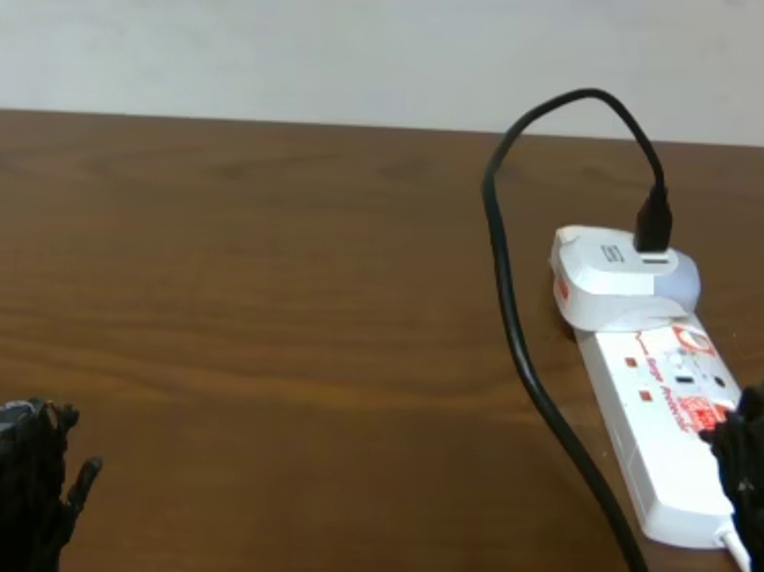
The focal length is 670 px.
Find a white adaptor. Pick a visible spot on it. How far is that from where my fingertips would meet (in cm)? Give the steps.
Where the fingertips would meet: pixel (378, 461), depth ≈ 9.5 cm
White adaptor: pixel (624, 291), depth ≈ 33.1 cm
Forward = object depth − fingertip depth = 33.1 − 9.5 = 23.6 cm
Right of the fingertips ≈ 12.2 cm
Down from the fingertips ≈ 0.2 cm
Total distance = √(forward² + right² + down²) = √(23.6² + 12.2² + 0.2²) = 26.6 cm
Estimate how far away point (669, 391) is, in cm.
30.5
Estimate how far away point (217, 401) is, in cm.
32.5
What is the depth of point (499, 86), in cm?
60.4
